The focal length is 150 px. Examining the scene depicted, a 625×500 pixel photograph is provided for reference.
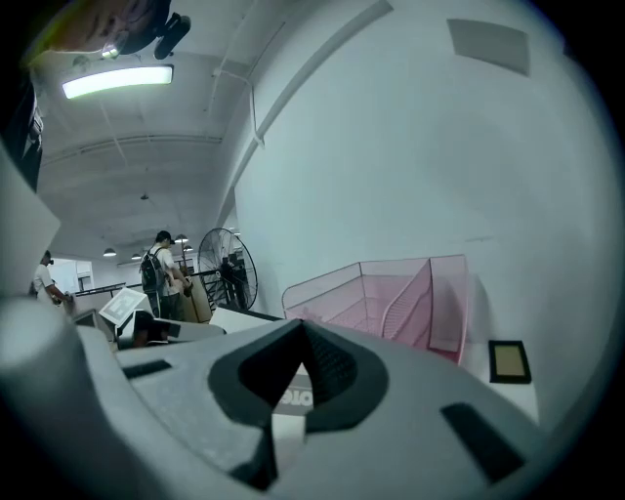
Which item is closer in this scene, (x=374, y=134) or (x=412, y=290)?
(x=412, y=290)

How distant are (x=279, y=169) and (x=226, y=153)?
1.784 m

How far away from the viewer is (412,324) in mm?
195

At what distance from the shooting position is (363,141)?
44.0 centimetres

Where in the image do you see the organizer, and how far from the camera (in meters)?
(391, 294), 0.405 meters

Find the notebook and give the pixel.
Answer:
[294, 397]

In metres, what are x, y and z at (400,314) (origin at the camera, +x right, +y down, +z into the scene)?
(0.120, 0.084, 0.162)

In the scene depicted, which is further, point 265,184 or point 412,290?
point 265,184

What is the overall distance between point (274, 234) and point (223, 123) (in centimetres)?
225.3

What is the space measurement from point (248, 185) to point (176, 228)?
13.785 feet

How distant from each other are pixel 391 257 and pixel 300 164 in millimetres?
639

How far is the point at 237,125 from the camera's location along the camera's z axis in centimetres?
141.2

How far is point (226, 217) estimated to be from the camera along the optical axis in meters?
2.966

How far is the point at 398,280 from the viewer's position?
385 mm

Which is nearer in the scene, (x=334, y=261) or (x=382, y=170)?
(x=382, y=170)

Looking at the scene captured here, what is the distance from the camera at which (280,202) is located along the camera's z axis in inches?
36.38

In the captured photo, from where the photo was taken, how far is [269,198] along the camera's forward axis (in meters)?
1.043

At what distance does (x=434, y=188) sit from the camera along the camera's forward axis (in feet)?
1.031

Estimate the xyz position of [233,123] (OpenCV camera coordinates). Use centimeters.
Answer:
(-102.4, -175.6, 153.9)
